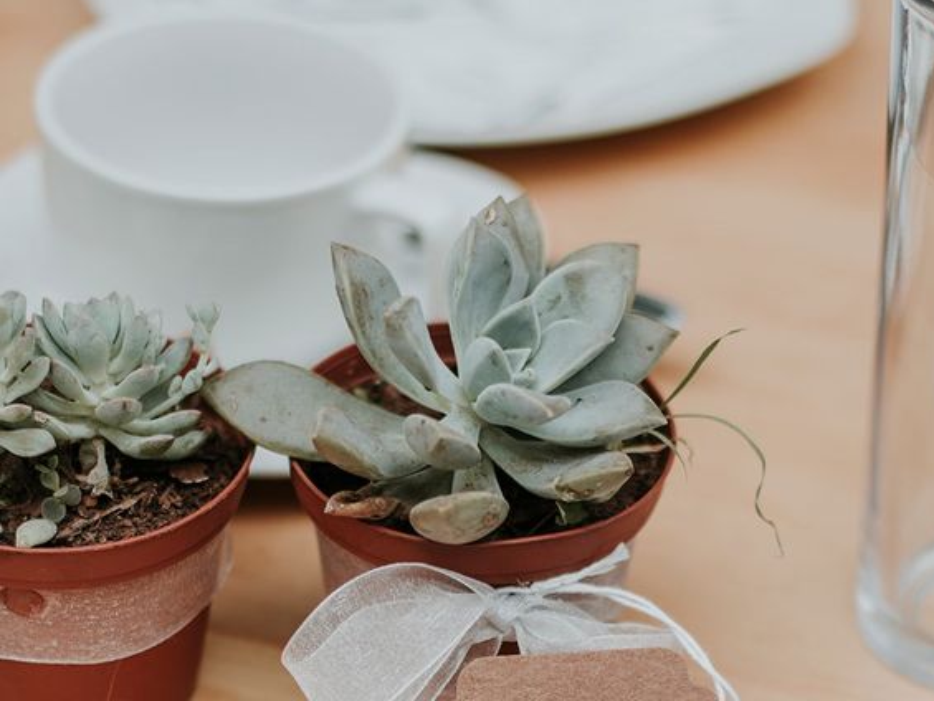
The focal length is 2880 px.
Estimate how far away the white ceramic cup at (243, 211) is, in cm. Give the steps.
Opposite edges: (39, 139), (406, 139)
Physical span ≈ 7.7 cm
Span in the image = 406 − 39 = 367 px
Depth = focal length × physical span ÷ span in the image = 2880 × 7.7 ÷ 367 = 60.4 cm
